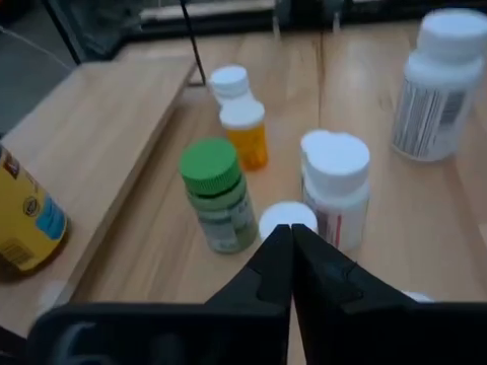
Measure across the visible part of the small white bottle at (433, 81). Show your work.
True span ≈ 6.2 cm
Endpoints: (404, 71), (473, 95)
Span in pixels = sqrt((473 - 404)^2 + (95 - 71)^2) = 73 px
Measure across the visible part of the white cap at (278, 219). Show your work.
True span ≈ 3.7 cm
Endpoints: (258, 223), (313, 214)
Span in pixels = sqrt((313 - 258)^2 + (223 - 214)^2) = 56 px
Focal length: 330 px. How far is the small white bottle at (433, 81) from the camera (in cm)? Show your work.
Depth = focal length * true span / span in pixels = 330 * 6.2 / 73 = 28.0 cm
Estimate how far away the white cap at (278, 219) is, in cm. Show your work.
Depth = focal length * true span / span in pixels = 330 * 3.7 / 56 = 21.8 cm
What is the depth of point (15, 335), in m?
0.206
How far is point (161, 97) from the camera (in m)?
0.412
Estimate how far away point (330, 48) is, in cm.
54.4
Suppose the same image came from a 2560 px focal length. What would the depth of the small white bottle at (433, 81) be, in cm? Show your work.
Depth = focal length * true span / span in pixels = 2560 * 6.2 / 73 = 217.4 cm
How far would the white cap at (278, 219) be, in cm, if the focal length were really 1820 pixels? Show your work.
Depth = focal length * true span / span in pixels = 1820 * 3.7 / 56 = 120.2 cm
